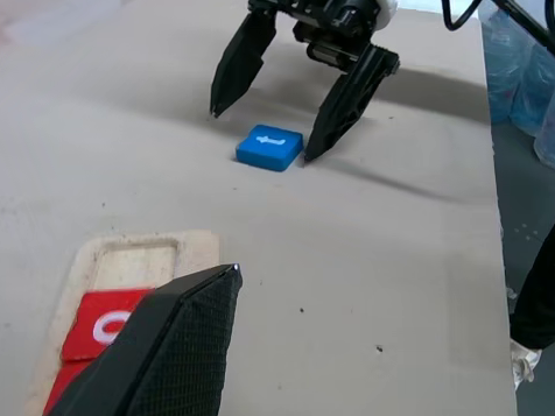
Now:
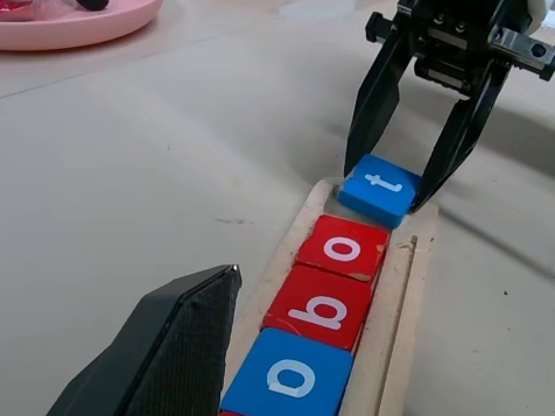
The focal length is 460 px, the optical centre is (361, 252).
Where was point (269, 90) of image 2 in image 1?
[5, 147]
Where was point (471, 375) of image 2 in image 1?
out of view
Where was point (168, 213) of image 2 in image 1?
out of view
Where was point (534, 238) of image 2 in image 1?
[325, 250]
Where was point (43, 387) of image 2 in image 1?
out of view
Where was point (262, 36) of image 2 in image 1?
out of view
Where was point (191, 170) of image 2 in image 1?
out of view
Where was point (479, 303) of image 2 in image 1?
[277, 346]
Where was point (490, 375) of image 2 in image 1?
out of view
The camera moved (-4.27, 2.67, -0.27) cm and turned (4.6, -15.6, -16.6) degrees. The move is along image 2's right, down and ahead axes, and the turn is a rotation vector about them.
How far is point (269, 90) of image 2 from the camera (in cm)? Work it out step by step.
Match in image 1: (5, 147)
Lens distortion: too large to triangulate
Depth by eye: about 30.5 cm
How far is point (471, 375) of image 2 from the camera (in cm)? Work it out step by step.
Match in image 1: out of view, so can't triangulate
Depth by eye: about 15.5 cm
